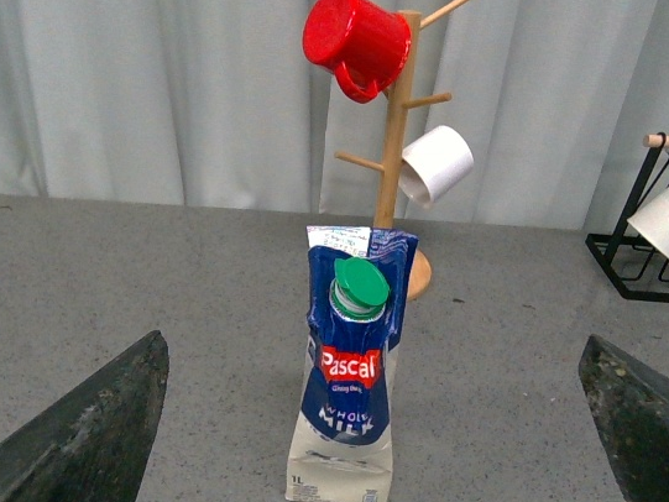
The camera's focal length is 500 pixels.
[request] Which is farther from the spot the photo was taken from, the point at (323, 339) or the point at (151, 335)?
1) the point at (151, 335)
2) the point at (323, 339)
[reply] 2)
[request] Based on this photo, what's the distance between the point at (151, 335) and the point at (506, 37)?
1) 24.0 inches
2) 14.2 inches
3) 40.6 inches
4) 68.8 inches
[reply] 1)
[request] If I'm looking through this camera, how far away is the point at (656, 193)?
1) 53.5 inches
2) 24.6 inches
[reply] 2)
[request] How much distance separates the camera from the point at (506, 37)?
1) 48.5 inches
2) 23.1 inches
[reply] 2)
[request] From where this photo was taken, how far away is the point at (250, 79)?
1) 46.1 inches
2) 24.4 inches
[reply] 2)
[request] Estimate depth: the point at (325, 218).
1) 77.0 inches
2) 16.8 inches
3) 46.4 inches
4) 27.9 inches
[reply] 4)
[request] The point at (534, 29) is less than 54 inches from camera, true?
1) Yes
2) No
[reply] 1)
